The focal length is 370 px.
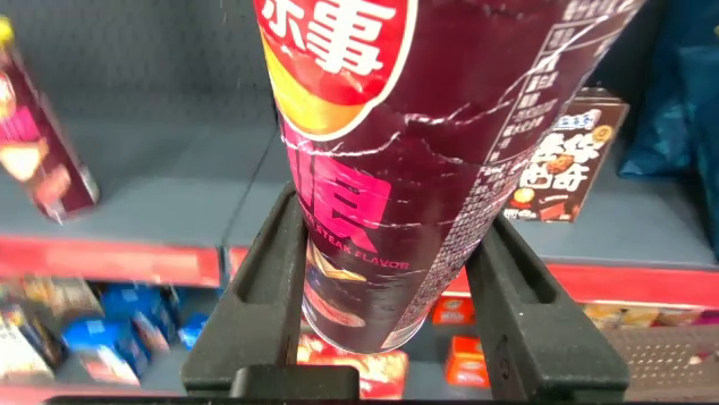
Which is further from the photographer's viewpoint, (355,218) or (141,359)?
(141,359)

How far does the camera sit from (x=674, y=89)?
1.451ft

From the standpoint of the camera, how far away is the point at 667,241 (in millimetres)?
403

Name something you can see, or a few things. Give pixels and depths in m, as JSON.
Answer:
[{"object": "maroon chips can", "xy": [416, 124], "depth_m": 0.056}]

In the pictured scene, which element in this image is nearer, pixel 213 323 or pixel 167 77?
pixel 213 323

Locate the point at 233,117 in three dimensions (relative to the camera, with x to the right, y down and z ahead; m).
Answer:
(-0.211, -0.142, 0.615)

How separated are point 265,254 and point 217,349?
0.094 feet

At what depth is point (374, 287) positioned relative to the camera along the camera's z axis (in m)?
0.099

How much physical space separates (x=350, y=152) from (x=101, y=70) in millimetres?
718

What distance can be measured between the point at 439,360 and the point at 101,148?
65.1 cm

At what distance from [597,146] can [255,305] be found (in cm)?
40.3

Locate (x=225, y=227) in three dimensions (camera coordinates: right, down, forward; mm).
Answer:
(-159, 30, 437)

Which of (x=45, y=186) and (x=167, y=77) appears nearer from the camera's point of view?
(x=45, y=186)

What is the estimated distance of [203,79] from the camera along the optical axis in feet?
1.958

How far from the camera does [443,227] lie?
3.09 inches

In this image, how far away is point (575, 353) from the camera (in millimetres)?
70

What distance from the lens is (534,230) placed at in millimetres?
418

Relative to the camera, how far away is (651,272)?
381 millimetres
